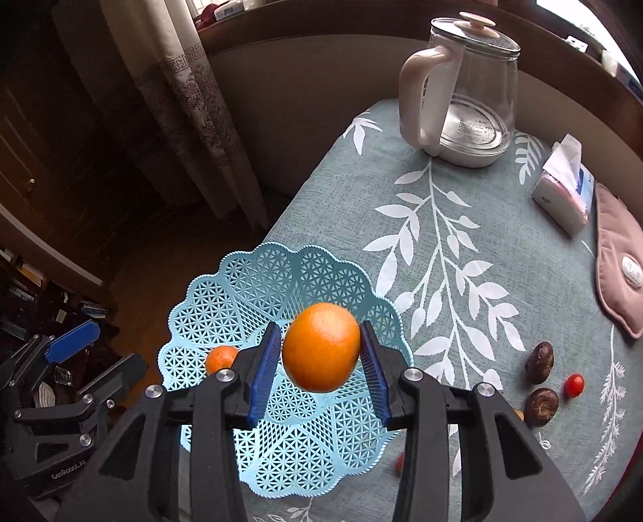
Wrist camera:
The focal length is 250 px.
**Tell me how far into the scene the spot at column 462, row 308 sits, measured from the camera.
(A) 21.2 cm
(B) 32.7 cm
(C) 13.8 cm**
A

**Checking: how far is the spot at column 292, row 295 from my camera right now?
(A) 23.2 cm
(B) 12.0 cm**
A

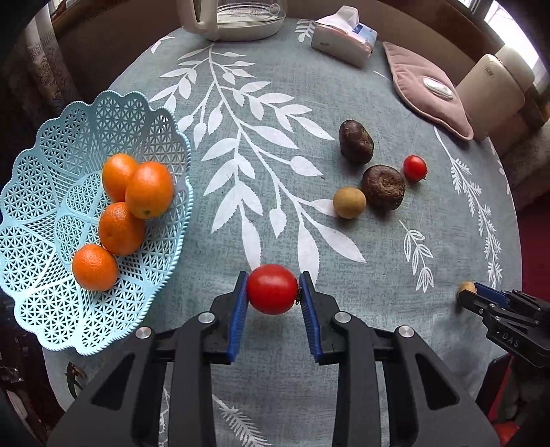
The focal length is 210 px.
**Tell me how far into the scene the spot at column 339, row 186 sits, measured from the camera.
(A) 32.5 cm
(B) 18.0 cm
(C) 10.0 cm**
B

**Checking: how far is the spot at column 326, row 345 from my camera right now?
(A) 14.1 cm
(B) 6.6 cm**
B

